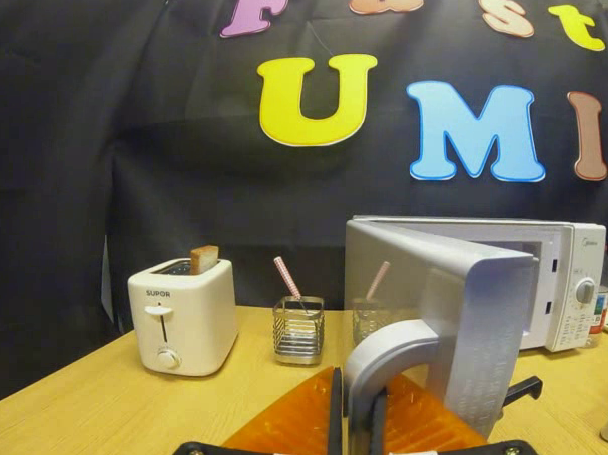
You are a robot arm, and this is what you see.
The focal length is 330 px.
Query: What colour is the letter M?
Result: The letter M is light blue.
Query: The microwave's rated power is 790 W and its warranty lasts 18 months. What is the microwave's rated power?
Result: The microwave's rated power is 790 W.
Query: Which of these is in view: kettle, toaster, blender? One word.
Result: Toaster
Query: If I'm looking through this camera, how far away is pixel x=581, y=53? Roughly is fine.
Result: Roughly 60 cm from the viewpoint.
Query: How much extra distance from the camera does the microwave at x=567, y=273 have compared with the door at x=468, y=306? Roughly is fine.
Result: About 26 cm.
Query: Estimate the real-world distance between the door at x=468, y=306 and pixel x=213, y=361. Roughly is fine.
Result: Somewhere around 41 cm.
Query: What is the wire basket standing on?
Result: The wire basket is standing on the wooden table.
